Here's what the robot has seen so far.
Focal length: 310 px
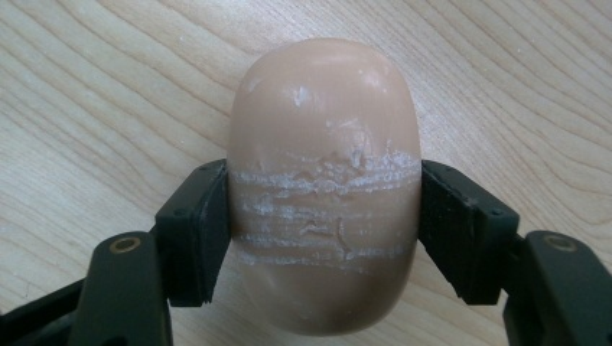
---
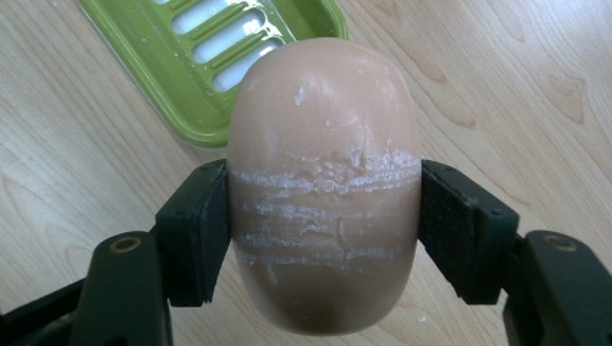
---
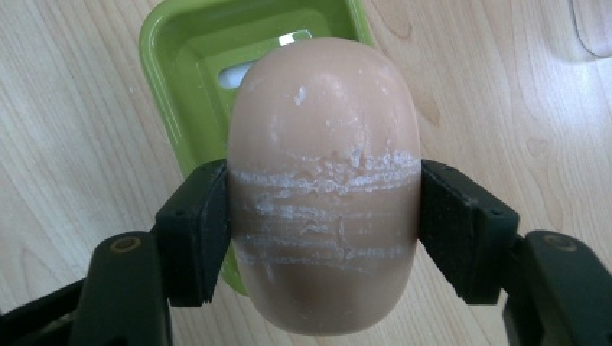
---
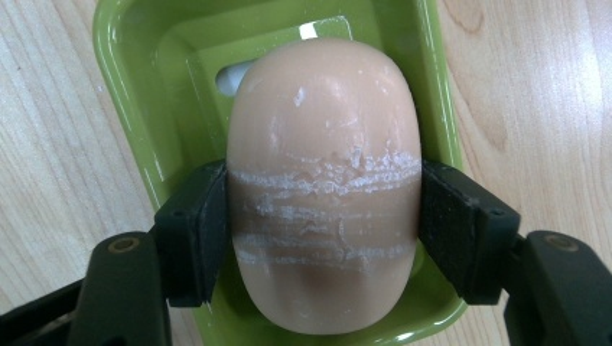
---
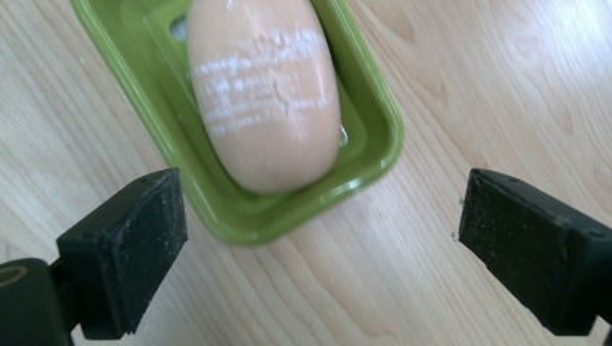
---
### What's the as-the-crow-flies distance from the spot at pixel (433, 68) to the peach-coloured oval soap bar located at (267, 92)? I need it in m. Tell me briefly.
Straight line: 0.100 m.

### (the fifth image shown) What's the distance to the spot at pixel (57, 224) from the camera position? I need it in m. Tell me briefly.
The camera is 0.147 m from the spot at pixel (57, 224).

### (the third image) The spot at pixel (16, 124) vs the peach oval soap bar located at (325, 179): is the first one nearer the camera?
no

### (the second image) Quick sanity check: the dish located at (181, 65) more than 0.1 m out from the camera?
yes

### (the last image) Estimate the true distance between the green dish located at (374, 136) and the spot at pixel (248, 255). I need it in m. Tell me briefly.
It's about 0.086 m.

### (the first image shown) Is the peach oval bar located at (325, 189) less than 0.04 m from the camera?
no

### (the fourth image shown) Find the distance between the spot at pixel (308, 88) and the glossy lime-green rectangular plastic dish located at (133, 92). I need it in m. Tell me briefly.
Around 0.046 m.

